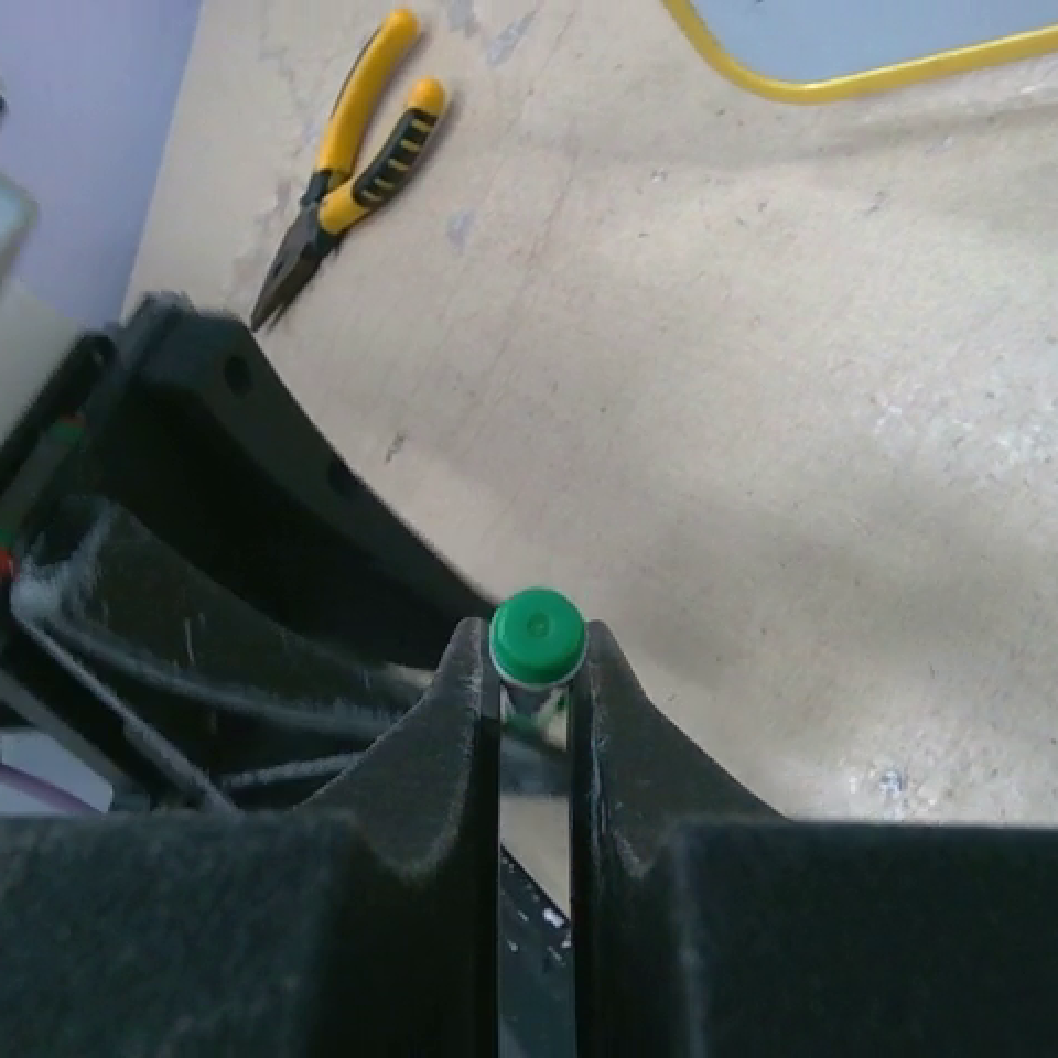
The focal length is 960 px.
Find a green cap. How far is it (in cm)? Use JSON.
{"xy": [541, 638], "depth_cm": 11.9}
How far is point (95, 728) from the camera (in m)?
0.18
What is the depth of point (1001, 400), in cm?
21.3
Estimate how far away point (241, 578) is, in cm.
20.3
